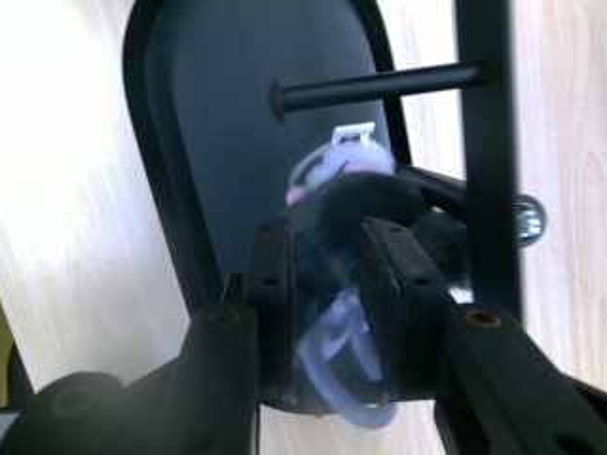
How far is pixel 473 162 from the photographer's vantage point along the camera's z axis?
0.255 feet

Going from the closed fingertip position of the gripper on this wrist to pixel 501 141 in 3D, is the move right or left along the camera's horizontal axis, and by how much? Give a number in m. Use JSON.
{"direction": "right", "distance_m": 0.028}

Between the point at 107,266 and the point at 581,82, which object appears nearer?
the point at 581,82

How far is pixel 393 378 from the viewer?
0.080 metres

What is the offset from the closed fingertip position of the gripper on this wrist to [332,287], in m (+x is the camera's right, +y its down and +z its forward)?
(0.003, 0.011, 0.011)

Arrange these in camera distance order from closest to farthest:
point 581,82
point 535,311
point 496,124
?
1. point 496,124
2. point 581,82
3. point 535,311

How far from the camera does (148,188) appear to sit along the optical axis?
275 mm

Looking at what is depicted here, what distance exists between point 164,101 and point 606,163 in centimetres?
28.2

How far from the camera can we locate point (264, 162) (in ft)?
0.878

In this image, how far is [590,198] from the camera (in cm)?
26.7

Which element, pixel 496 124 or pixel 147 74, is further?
pixel 147 74

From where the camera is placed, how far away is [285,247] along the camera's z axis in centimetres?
9.1

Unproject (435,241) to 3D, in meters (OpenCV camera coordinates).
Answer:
(0.034, 0.004, 0.106)

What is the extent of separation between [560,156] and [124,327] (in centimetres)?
32.1

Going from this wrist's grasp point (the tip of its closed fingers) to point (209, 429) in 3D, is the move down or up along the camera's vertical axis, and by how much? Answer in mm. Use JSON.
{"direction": "down", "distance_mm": 18}

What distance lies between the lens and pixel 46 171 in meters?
0.275

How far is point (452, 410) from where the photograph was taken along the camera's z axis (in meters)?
0.071

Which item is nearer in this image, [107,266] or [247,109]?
[247,109]

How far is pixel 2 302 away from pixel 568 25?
423mm

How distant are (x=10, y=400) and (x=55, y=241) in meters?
0.244

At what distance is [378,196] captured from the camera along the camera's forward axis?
12.3 centimetres

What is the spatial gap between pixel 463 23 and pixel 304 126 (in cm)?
17.8

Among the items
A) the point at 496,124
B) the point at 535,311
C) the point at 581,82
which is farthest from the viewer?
the point at 535,311

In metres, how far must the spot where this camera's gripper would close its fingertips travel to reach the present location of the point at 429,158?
0.180

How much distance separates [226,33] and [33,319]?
25.2cm

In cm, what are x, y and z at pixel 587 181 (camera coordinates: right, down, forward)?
(18.0, -3.0, 26.5)

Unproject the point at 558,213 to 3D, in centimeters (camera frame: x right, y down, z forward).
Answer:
(16.5, -0.9, 27.1)
